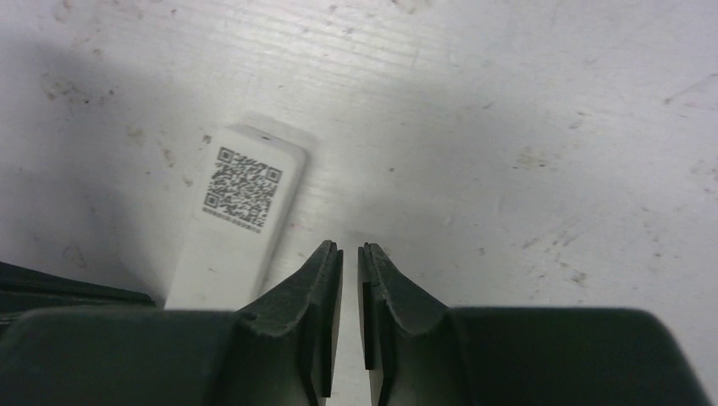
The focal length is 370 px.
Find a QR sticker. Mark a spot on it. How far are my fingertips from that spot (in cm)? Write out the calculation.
Where the fingertips would meet: at (348, 247), depth ≈ 14.9 cm
QR sticker: at (245, 179), depth ≈ 14.3 cm
Forward = object depth − fingertip depth = 14.3 − 14.9 = -0.6 cm
Right of the fingertips ≈ -4.0 cm
Down from the fingertips ≈ -2.7 cm
Straight-line distance = √(forward² + right² + down²) = √((-0.6)² + (-4.0)² + (-2.7)²) = 4.9 cm
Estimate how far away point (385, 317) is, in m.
0.075
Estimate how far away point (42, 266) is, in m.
0.184
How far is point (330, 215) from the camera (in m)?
0.167
